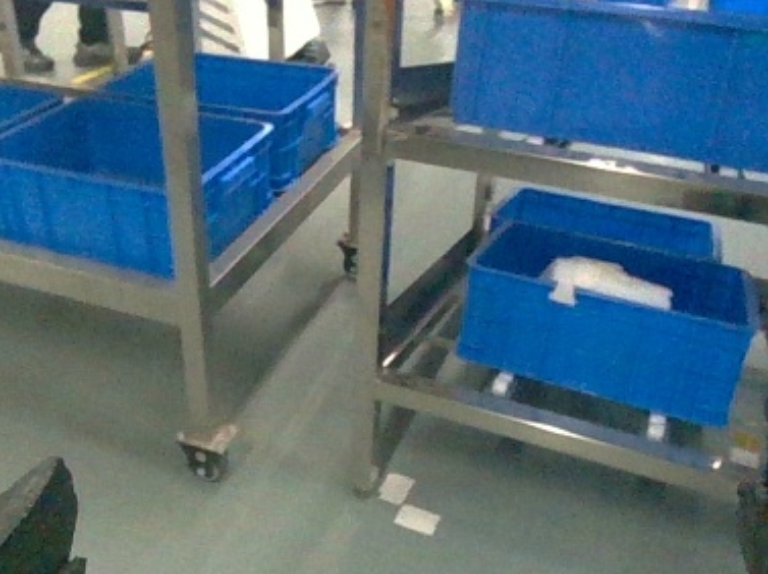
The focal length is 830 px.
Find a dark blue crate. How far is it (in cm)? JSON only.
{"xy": [738, 90], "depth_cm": 96.6}
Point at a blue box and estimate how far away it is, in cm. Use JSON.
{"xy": [72, 180], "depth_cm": 131.7}
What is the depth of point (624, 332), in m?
1.226
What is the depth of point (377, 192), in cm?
114.5
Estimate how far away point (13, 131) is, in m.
1.486
